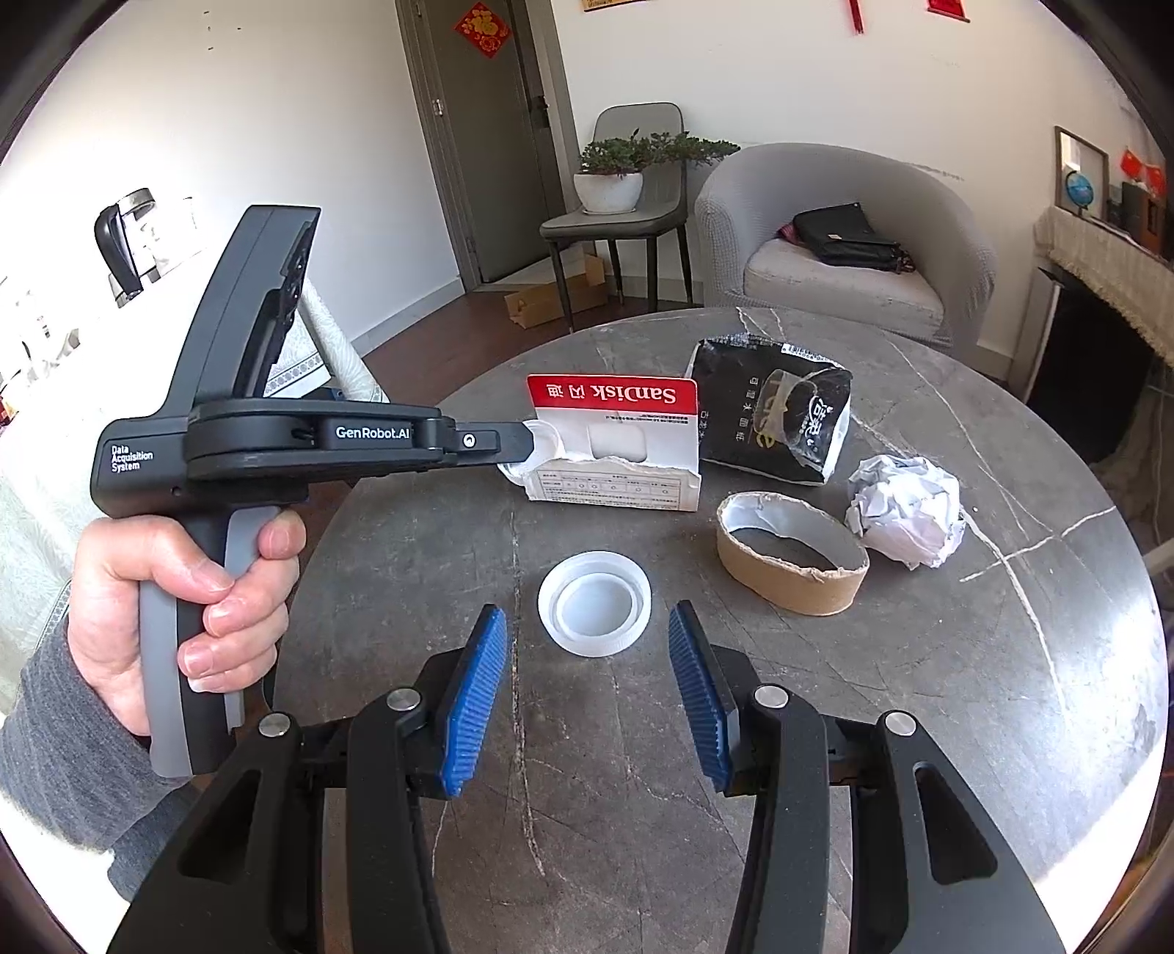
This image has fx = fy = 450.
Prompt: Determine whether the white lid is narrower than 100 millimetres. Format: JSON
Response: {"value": true}

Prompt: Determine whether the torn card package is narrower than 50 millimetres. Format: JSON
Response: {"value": false}

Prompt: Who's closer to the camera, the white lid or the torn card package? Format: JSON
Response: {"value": "white lid"}

